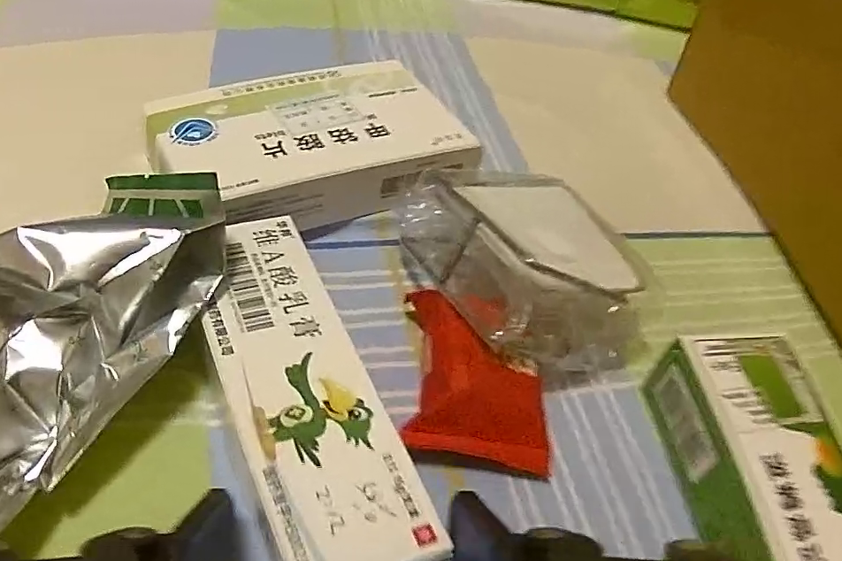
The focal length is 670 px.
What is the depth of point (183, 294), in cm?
18.6
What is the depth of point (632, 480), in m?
0.195
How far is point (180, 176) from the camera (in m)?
0.195
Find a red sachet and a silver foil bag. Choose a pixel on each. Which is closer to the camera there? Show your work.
Red sachet: pixel (482, 407), depth ~ 19.1 cm
Silver foil bag: pixel (5, 359), depth ~ 16.6 cm
Comparison: 16.6 < 19.1
Closer to the camera: silver foil bag
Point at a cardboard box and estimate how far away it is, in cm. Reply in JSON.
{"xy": [772, 491], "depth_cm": 16.0}
